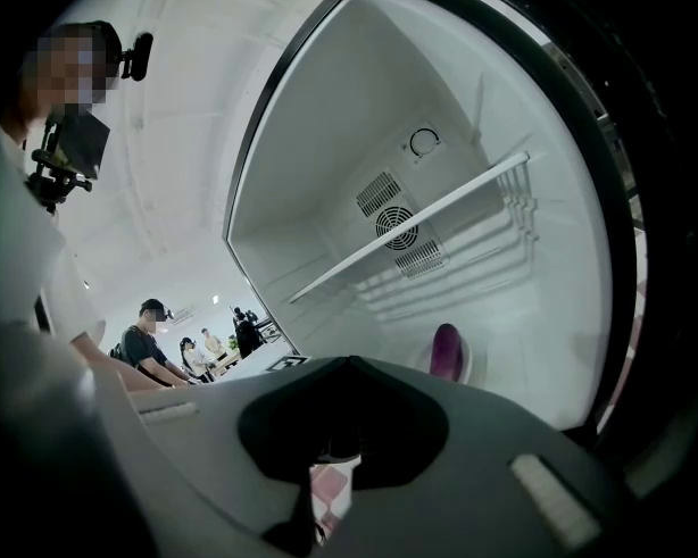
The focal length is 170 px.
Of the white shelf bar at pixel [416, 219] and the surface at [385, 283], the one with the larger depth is the surface at [385, 283].
